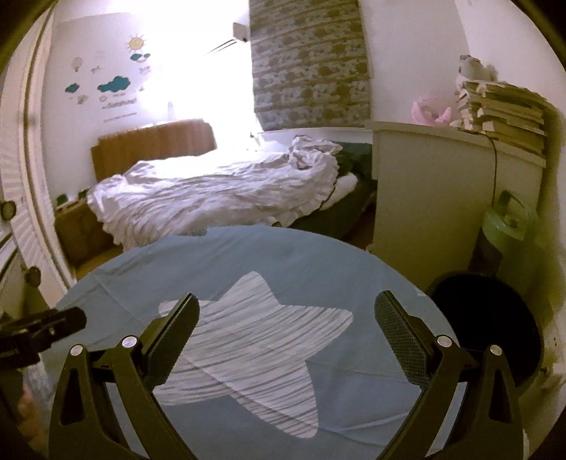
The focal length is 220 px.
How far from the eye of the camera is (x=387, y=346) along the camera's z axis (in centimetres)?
17.0

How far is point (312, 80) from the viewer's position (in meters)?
1.582

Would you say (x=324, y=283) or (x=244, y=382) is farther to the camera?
(x=324, y=283)

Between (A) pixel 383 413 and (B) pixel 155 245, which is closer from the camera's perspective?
(A) pixel 383 413

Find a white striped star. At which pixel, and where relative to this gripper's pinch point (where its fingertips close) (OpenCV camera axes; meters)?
(255, 347), offset (-0.029, 0.068, 0.058)

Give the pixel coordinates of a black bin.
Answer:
(495,326)

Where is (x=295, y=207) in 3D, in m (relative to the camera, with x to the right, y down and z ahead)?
(0.038, -0.110, 0.814)

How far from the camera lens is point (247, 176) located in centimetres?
143.1

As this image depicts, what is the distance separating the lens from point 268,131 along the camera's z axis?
2079 mm

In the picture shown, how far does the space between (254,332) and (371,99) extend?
1.840 metres

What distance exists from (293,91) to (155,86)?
1.635 m

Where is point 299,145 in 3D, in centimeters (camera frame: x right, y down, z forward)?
(11.5, -71.1, 160.0)

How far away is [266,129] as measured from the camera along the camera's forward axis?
2.077 meters

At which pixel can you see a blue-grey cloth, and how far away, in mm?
(304,262), 302 mm

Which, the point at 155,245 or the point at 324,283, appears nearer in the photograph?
the point at 324,283

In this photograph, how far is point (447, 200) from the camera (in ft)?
1.589

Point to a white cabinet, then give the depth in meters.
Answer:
(425, 198), 0.528 meters

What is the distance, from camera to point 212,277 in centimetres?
28.6

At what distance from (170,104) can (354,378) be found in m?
2.919

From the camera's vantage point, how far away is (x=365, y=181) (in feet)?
4.429

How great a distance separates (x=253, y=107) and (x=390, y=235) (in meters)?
2.070
